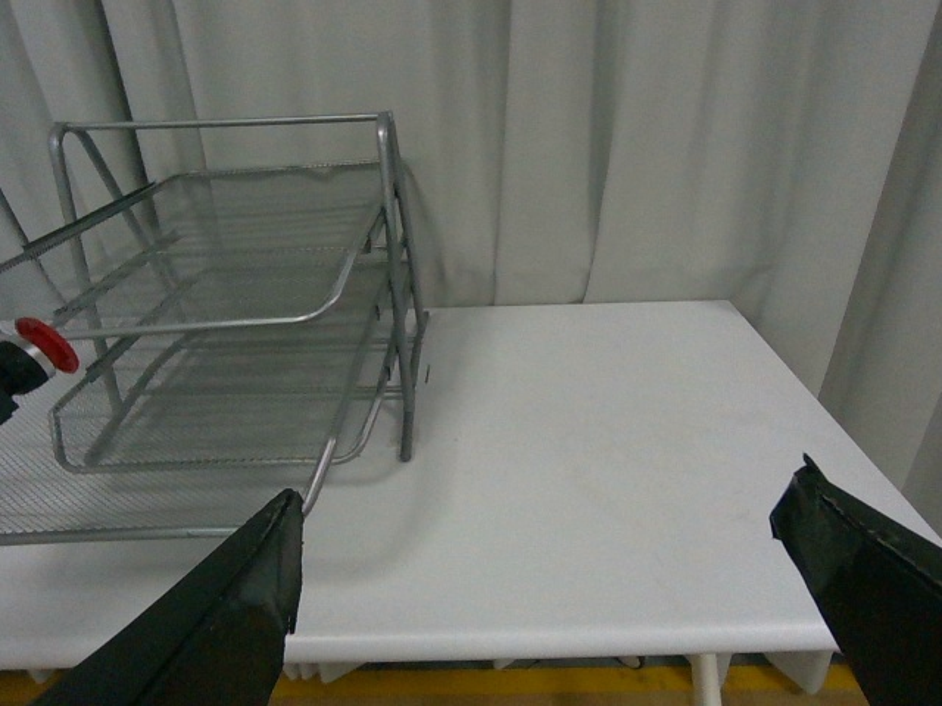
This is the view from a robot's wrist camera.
Operator: In this picture, how far from the camera is the button at (x=49, y=346) in cm? Say it as you would aloud.
Robot: thirty-three centimetres
Operator: How should I move, left or right, to get my gripper in line with the button at (x=49, y=346)?
Robot: left
